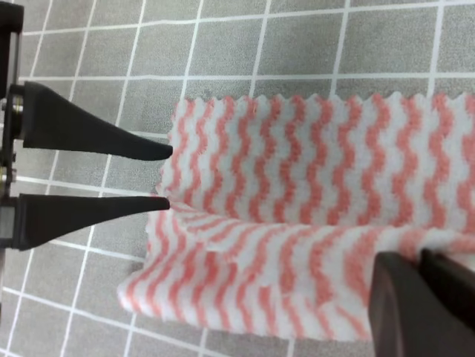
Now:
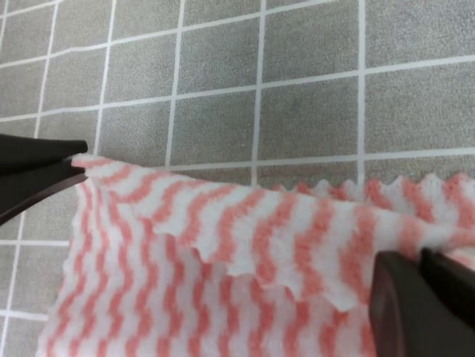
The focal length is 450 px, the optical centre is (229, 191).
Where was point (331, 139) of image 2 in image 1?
[407, 58]
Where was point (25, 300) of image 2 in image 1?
[118, 180]
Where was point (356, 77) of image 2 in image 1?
[436, 8]
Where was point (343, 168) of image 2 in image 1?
[415, 83]
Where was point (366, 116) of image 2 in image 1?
[441, 41]
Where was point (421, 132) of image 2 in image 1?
out of view
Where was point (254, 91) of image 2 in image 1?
[341, 14]
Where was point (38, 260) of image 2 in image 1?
hidden
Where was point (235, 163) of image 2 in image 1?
[317, 75]
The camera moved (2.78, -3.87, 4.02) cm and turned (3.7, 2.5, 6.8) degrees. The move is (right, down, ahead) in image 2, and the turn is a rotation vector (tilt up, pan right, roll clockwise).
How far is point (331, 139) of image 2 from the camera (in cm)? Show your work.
Same point in image 1: (407, 58)
Lens distortion: small
With the camera's turn undone = (407, 58) rotated by (-3.7, -2.5, -6.8) degrees = (367, 73)
Disparity in y = 73 − 139 = -66 px
Pixels from centre = 73 − 191 = -118 px
Depth = (focal length × move down − pixels from centre × move ahead) ÷ disparity = (450 × (-3.87) − (-118) × 4.02) ÷ (-66) = (-1741.5 − (-474.36)) ÷ (-66) = -1267.14 ÷ (-66) = 19.2 cm
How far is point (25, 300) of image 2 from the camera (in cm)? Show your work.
Same point in image 1: (118, 180)
Lens distortion: small
With the camera's turn undone = (118, 180) rotated by (-3.7, -2.5, -6.8) degrees = (98, 224)
Disparity in y = 224 − 300 = -76 px
Pixels from centre = 224 − 191 = 33 px
Depth = (focal length × move down − pixels from centre × move ahead) ÷ disparity = (450 × (-3.87) − 33 × 4.02) ÷ (-76) = (-1741.5 − 132.66) ÷ (-76) = -1874.16 ÷ (-76) = 24.7 cm
